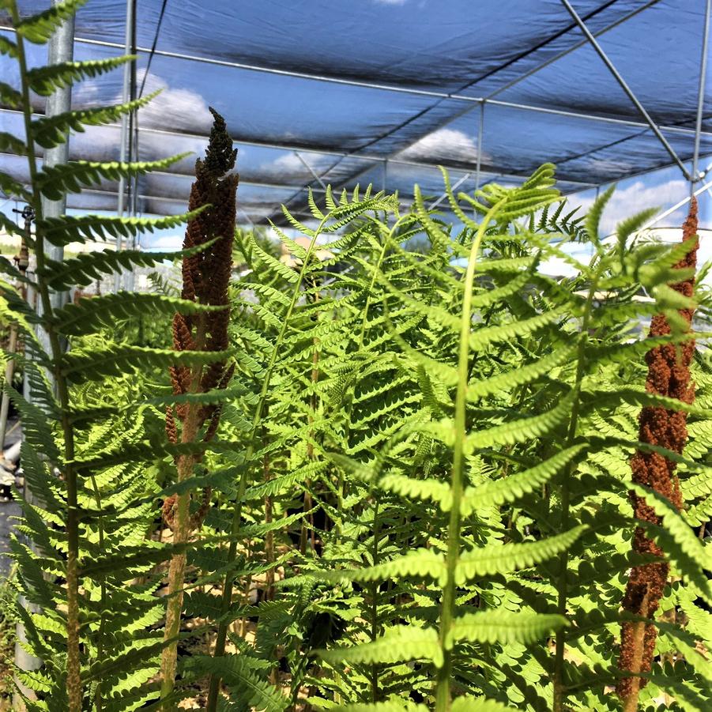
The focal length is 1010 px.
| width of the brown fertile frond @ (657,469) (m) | 0.03 |
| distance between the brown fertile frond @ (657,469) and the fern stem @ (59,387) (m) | 0.46 |
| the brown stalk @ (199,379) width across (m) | 0.05 |
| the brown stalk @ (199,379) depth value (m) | 0.85 |
